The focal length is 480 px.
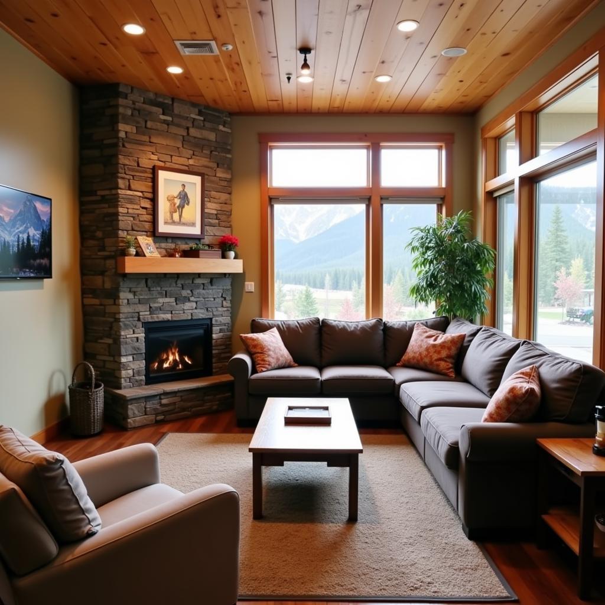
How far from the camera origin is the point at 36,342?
150 inches

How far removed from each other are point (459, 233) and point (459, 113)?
1.49 m

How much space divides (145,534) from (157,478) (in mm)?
691

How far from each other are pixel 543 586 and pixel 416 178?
14.0 feet

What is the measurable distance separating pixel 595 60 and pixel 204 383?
4.11 m

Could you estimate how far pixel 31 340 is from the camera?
147 inches

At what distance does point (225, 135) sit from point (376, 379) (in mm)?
3062

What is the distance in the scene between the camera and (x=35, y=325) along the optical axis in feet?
12.4

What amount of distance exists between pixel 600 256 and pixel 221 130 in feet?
12.5

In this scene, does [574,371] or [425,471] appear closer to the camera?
[574,371]

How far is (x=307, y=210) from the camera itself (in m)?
5.47

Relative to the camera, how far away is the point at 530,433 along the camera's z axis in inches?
96.3

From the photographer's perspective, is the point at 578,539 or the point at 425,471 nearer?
the point at 578,539

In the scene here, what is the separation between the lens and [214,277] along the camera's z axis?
16.8 feet

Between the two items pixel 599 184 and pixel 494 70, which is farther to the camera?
pixel 494 70

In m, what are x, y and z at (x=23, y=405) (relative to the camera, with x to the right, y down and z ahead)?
(-2.14, 0.79, 3.66)

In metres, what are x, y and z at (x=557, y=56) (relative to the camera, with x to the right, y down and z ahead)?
(1.89, -1.82, 3.53)

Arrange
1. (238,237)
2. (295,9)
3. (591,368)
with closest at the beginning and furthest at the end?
1. (591,368)
2. (295,9)
3. (238,237)

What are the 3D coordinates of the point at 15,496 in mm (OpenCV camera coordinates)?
(-827, 559, 1369)

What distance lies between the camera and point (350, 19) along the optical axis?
316 cm

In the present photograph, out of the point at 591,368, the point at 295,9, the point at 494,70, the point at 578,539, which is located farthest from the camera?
the point at 494,70

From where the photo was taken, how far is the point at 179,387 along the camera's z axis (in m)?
4.57

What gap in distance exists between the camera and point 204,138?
16.3 ft
